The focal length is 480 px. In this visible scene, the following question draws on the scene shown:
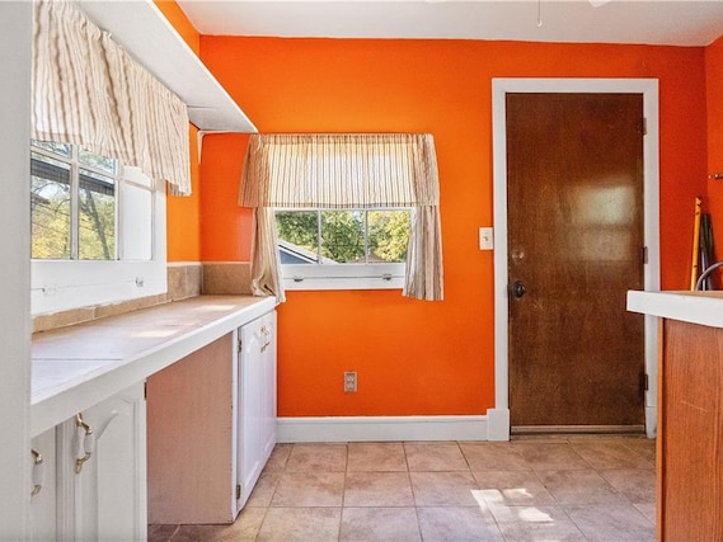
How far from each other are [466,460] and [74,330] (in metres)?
2.02

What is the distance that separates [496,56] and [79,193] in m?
2.44

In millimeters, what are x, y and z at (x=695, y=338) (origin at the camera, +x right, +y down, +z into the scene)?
(714, 144, 1011)

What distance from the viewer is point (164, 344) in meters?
1.29

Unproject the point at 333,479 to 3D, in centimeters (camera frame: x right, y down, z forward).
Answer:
(-14, 104, 241)

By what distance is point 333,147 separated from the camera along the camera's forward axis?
289cm

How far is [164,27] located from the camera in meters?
1.65

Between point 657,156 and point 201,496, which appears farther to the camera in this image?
point 657,156

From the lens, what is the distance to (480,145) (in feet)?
9.68

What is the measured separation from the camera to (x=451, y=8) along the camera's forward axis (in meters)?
2.60

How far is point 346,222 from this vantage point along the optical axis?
119 inches

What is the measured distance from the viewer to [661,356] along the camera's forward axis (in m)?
1.13

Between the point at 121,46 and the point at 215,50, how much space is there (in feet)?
4.13

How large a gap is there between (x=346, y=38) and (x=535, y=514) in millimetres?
2756

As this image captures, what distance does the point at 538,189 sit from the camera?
2.94 metres

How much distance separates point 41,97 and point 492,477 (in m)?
2.40

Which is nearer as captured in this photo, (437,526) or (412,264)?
(437,526)

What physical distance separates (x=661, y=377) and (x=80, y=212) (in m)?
1.92

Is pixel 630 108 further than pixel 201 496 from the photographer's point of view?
Yes

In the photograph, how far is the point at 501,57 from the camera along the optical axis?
2959mm

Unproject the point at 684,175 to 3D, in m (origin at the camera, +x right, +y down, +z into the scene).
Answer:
(2.02, -0.60, 2.97)
